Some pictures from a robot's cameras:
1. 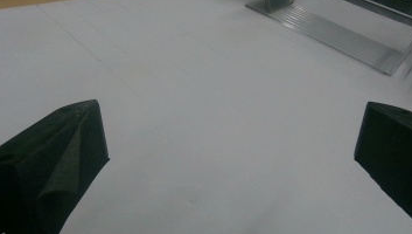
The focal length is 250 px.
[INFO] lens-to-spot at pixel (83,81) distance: 23.8cm
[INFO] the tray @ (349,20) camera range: 34.5cm
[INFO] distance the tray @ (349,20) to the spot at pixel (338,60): 5.9cm
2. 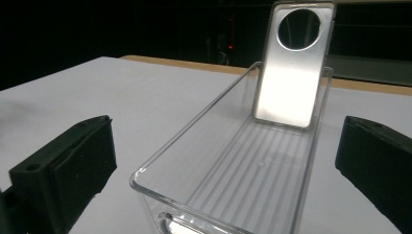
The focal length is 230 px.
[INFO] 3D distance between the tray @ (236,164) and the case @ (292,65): 15.4cm
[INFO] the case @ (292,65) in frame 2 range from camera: 30.1cm
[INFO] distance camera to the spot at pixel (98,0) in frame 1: 36.8cm
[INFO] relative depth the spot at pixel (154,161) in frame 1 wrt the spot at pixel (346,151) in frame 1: -3.4cm
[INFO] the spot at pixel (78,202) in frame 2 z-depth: 7.0cm
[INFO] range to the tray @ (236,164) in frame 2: 25.1cm
